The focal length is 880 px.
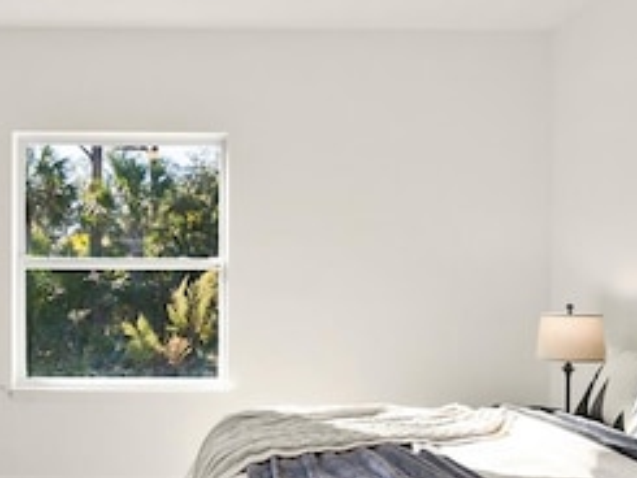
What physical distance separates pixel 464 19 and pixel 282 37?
1012 mm

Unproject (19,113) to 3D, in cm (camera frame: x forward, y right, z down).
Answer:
(499, -174, -74)

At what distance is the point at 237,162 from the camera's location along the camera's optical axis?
5.16 metres

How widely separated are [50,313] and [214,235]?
3.54ft

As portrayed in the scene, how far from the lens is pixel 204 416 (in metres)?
4.99

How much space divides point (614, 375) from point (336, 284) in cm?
185

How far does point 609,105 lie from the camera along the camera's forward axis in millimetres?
4765

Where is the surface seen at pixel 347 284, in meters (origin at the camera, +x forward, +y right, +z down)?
(5.19, 0.15, 0.27)

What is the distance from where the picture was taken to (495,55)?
214 inches

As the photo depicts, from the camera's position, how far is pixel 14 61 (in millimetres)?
5006

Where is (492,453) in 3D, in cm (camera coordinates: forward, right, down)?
(281, 53, 67)

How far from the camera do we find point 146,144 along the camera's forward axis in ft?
17.0

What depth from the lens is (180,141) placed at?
5.19 m

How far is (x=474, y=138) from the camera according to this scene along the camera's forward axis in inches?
212

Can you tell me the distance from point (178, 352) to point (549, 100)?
2620mm

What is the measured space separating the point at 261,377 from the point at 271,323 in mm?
322

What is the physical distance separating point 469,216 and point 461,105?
653 mm

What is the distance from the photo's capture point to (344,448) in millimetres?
2679
